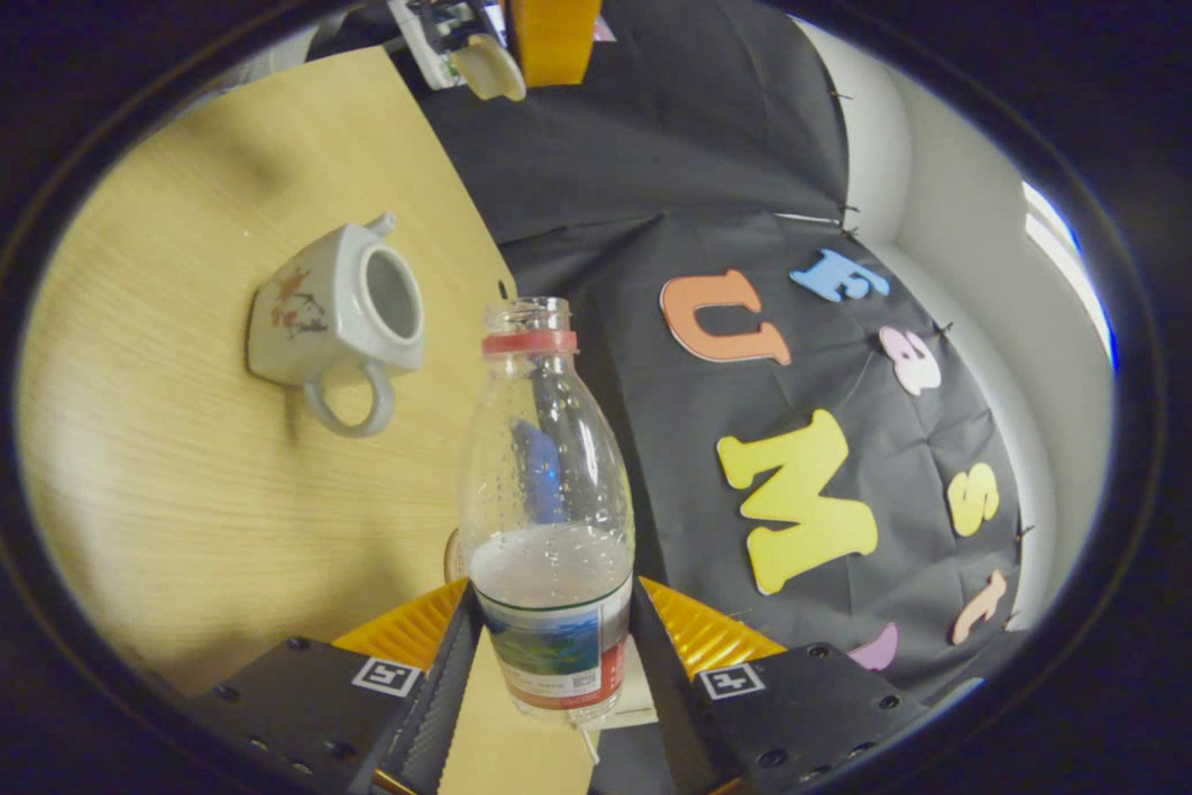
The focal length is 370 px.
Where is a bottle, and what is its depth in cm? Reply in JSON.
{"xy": [546, 536], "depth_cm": 10.7}
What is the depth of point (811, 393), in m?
0.706
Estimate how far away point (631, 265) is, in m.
0.943
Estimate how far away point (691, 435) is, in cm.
69.7
